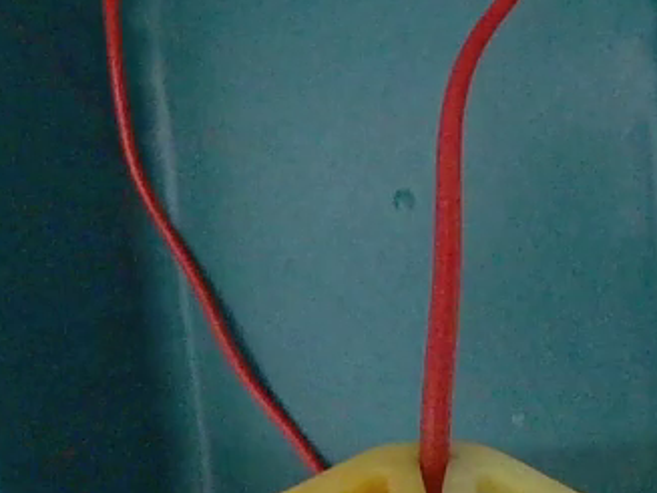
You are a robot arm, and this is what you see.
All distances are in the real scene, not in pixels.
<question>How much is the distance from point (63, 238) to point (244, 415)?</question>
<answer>0.068 m</answer>
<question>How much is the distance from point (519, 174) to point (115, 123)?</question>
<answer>0.106 m</answer>
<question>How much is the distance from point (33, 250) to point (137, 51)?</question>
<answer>0.064 m</answer>
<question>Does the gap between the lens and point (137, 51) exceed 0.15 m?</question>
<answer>Yes</answer>
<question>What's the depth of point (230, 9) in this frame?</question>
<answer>0.210 m</answer>
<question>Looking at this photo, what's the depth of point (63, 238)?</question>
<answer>0.193 m</answer>
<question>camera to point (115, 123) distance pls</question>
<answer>0.213 m</answer>
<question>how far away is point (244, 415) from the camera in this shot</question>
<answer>0.222 m</answer>
